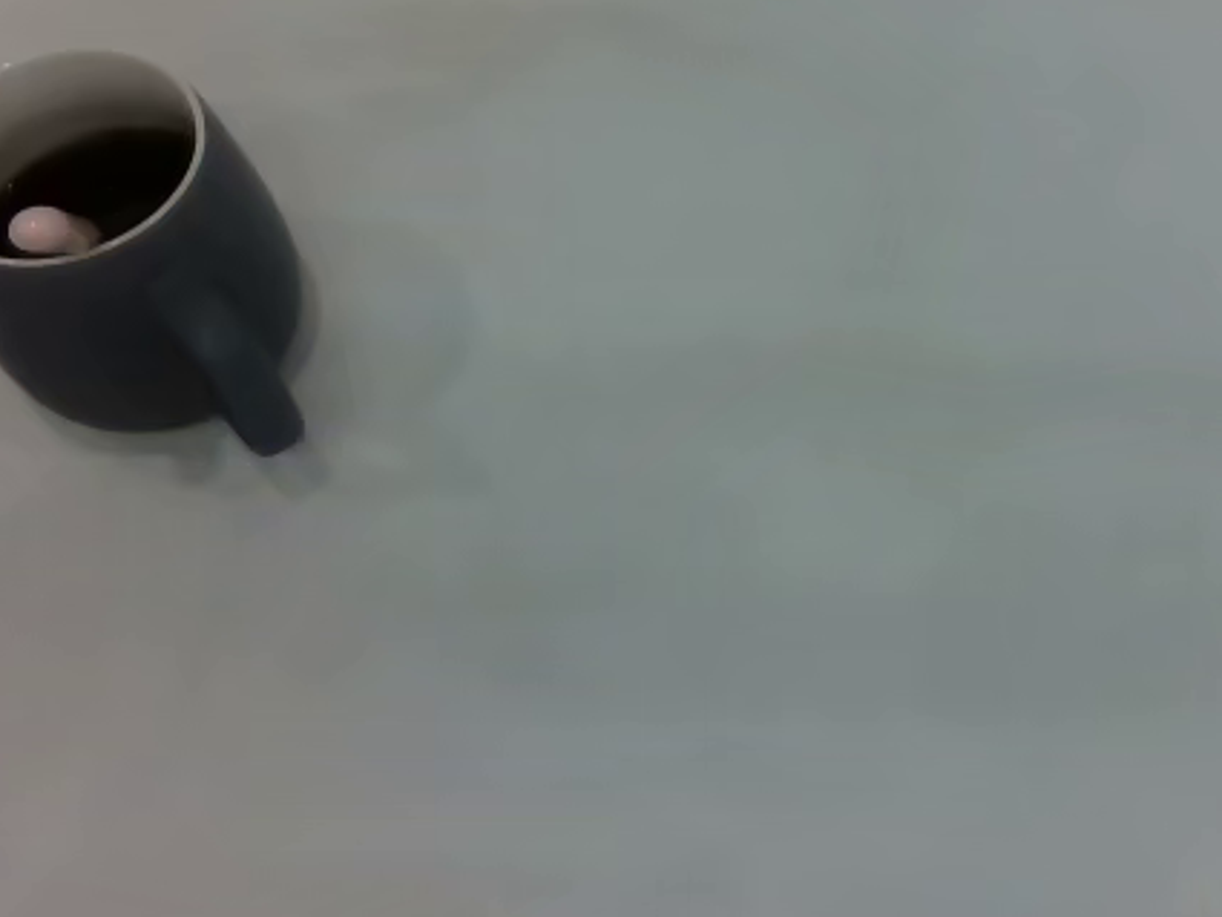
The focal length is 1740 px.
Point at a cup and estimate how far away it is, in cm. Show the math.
Position in the image: (159, 329)
Endpoints: (14, 66), (208, 415)
Size in the image = sqrt((208 - 14)**2 + (415 - 66)**2) = 399 px
Physical size ~ 11.5 cm
Distance = focal length * physical size / size in the image = 1740 * 11.5 / 399 = 50.2 cm
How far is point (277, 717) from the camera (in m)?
0.503
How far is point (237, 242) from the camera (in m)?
0.517
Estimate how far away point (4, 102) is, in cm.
51.6
